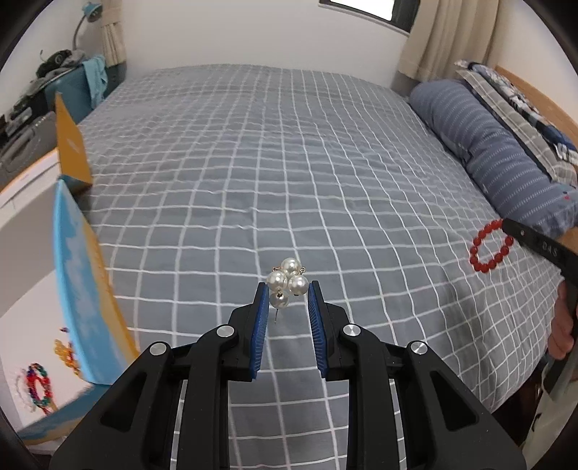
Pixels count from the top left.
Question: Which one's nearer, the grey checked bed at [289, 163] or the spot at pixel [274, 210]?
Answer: spot at pixel [274, 210]

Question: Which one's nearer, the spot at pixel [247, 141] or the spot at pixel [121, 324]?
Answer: spot at pixel [121, 324]

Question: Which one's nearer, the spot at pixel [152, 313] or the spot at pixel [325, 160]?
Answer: spot at pixel [152, 313]

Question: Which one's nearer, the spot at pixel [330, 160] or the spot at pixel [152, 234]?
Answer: spot at pixel [152, 234]

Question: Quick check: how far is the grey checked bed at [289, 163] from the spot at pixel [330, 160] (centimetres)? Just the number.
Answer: 9.7

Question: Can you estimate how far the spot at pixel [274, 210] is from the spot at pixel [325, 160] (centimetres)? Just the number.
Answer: 20.5

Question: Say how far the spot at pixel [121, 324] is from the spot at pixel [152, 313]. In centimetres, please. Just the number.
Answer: 4.1

